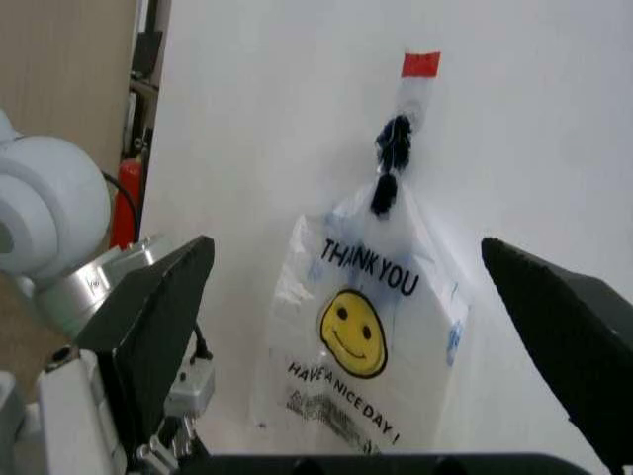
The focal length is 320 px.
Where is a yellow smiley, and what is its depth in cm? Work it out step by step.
Location: (352, 333)
Endpoints: (332, 352), (379, 319)
Apparent size = √((379 - 332)² + (352 - 319)²) = 57 px
True size ≈ 8.5 cm
Depth = focal length × true size / apparent size = 320 × 8.5 / 57 = 47.7 cm
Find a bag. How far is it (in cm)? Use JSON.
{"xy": [368, 312], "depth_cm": 44.3}
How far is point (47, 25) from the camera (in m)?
1.573
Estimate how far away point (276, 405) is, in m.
0.518
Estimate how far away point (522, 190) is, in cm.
35.4
